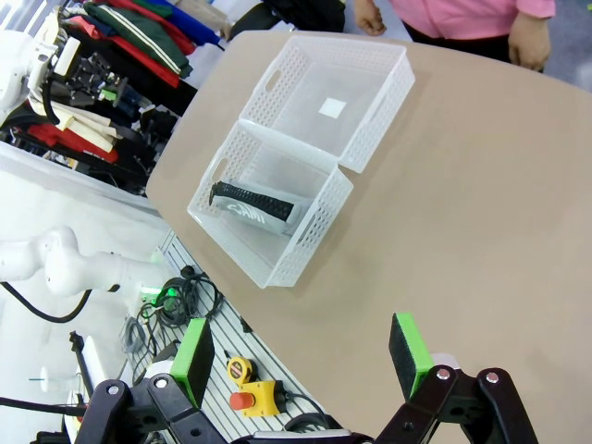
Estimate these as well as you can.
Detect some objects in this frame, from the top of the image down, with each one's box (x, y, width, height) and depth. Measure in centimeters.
red garment: [106, 0, 89, 56]; 160.6 cm
red garment: [68, 16, 31, 23]; 115.3 cm
white plastic basket: [240, 36, 174, 136]; 59.9 cm
white plastic basket: [188, 123, 164, 165]; 59.1 cm
red garment: [28, 124, 90, 40]; 150.0 cm
yellow tape measure: [227, 357, 26, 28]; 68.7 cm

